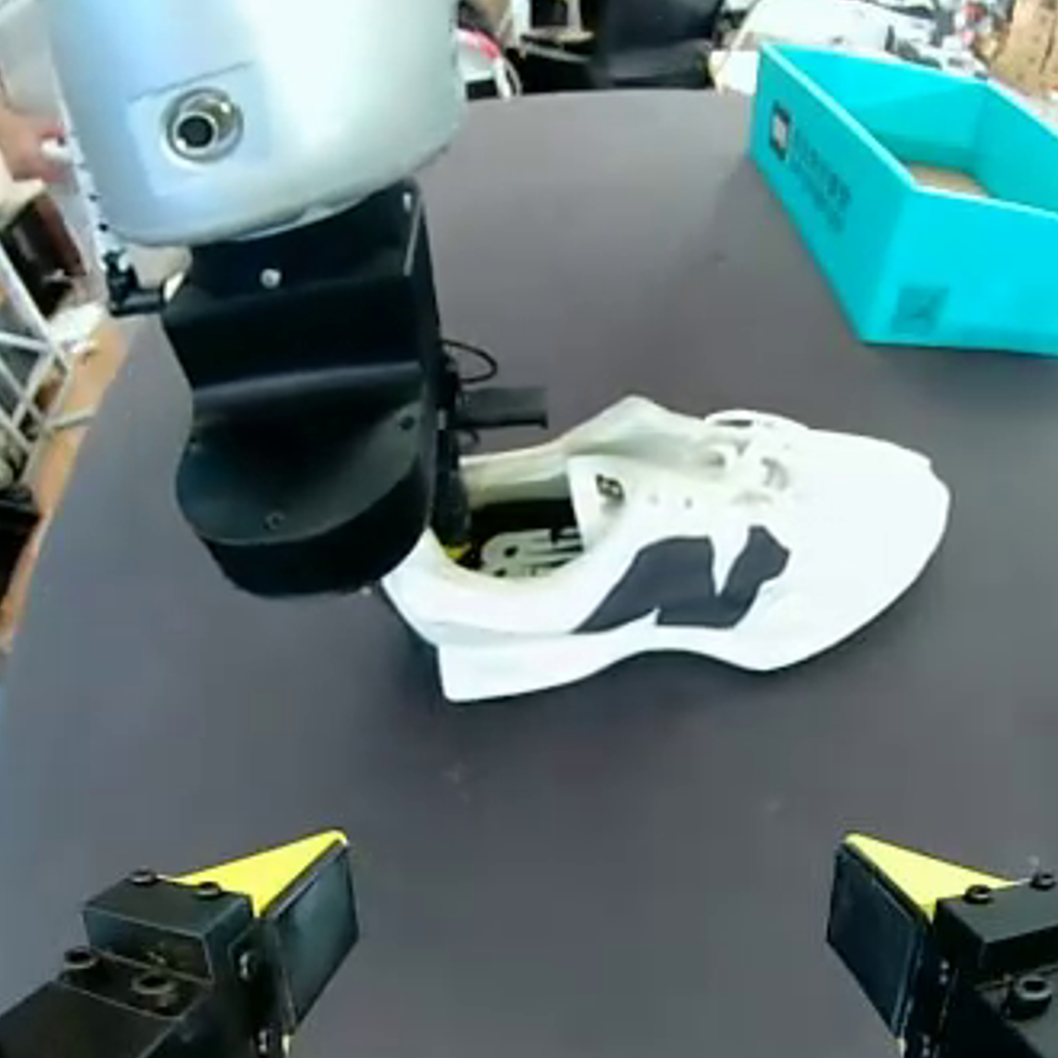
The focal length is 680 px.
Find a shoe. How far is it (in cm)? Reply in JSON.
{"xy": [738, 537], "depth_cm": 28.5}
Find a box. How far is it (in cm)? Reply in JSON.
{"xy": [1046, 261], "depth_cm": 37.3}
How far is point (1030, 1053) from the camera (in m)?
0.047
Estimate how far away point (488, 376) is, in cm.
44.4
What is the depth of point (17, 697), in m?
0.333
